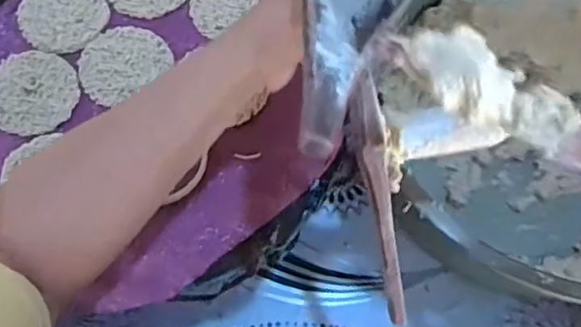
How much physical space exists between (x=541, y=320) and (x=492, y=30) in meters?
0.317

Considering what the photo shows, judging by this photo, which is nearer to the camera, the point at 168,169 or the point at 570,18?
the point at 168,169

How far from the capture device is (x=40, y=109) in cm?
50.7

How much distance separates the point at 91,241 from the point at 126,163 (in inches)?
2.03

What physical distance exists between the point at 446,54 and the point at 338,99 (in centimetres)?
6.1

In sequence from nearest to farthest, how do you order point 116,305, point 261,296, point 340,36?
point 340,36 → point 116,305 → point 261,296

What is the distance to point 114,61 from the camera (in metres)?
0.531

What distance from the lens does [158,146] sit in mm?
369

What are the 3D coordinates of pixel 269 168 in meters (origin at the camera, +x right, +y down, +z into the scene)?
(-0.018, 0.004, 0.504)

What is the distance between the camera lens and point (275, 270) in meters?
0.667

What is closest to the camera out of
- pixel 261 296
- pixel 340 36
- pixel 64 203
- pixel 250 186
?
pixel 340 36

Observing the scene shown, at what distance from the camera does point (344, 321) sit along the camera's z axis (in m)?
0.663

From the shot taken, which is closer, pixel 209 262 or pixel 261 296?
pixel 209 262

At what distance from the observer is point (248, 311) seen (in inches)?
25.98

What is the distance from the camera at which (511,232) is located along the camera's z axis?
71.5 centimetres

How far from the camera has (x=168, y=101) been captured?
14.35 inches

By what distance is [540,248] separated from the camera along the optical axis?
2.340 feet

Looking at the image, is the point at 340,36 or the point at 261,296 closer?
the point at 340,36

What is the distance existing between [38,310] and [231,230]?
0.187 metres

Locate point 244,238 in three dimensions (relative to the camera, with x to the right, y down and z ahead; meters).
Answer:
(-0.036, 0.059, 0.482)

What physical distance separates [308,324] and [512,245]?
0.810 ft

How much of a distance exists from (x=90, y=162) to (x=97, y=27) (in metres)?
0.232

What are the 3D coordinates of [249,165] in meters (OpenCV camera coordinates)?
(-0.034, 0.002, 0.505)
